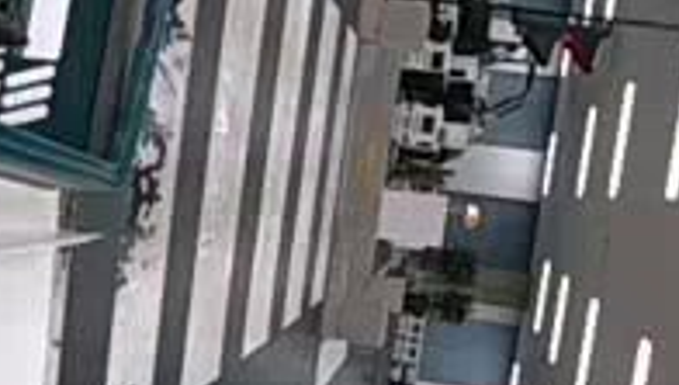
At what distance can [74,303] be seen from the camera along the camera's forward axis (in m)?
2.132

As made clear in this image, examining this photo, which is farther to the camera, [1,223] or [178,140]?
[178,140]

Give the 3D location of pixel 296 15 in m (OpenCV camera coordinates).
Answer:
(-0.249, -0.973, 4.225)

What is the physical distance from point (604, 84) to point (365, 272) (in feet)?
14.710

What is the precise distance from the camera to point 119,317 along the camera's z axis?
8.015 feet

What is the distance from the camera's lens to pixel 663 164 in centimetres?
663.3

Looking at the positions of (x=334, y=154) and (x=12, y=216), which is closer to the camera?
(x=12, y=216)

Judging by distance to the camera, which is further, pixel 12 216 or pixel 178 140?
pixel 178 140

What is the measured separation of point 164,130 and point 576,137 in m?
9.877

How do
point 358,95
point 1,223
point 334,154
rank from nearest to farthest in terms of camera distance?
point 1,223
point 334,154
point 358,95

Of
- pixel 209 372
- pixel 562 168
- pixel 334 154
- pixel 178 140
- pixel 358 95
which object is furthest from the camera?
pixel 562 168

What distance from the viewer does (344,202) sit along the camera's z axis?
6.950 metres

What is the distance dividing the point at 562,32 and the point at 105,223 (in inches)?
192.36

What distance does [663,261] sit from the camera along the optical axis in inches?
241.12

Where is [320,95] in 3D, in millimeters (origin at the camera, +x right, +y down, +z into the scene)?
(-141, -650, 5153)

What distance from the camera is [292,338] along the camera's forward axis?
17.793ft

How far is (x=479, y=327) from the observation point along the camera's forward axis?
1428.4cm

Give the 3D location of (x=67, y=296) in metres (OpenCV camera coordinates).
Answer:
(-0.783, 0.300, 2.097)

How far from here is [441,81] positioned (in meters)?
9.155

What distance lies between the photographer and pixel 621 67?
920.3cm

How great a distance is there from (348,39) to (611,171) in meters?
4.225

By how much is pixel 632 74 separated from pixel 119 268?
743.0 cm

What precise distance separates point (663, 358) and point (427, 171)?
5.073 metres
